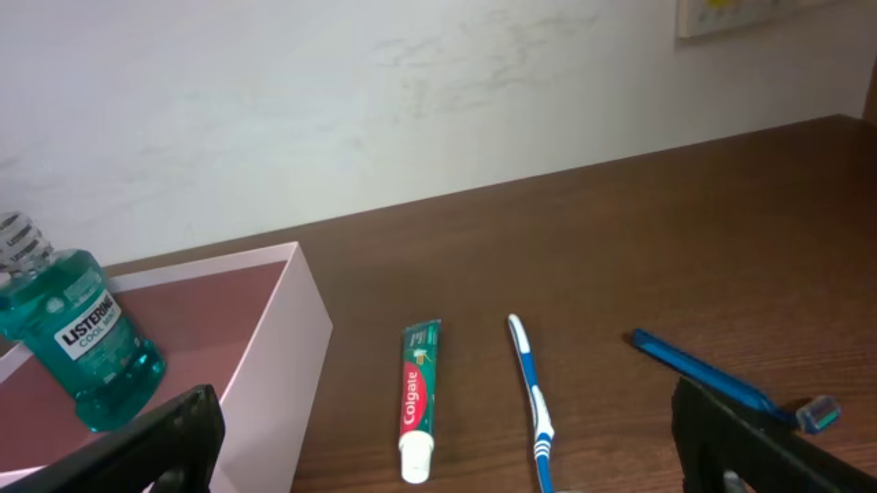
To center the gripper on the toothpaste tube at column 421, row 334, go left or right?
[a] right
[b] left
[b] left
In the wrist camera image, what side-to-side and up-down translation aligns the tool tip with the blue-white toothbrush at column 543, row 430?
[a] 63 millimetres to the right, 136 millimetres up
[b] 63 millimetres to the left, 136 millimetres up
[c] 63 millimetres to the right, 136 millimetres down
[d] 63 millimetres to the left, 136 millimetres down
[c] 63 millimetres to the right, 136 millimetres down
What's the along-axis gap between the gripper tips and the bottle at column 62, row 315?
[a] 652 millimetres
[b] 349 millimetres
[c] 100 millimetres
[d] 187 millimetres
[d] 187 millimetres
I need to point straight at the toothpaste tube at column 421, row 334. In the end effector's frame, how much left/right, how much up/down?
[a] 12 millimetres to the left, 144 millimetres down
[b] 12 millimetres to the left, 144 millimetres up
[a] 12 millimetres to the left, 144 millimetres down
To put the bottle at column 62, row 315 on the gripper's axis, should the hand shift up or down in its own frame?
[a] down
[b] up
[a] down
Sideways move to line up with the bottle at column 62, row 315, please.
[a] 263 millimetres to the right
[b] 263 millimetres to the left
[b] 263 millimetres to the left
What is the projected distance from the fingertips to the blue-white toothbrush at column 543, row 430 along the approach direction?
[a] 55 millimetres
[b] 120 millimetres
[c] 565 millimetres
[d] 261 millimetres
[b] 120 millimetres
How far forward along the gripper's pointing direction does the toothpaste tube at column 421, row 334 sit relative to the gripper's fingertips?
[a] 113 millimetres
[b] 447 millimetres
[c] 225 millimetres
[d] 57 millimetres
[c] 225 millimetres
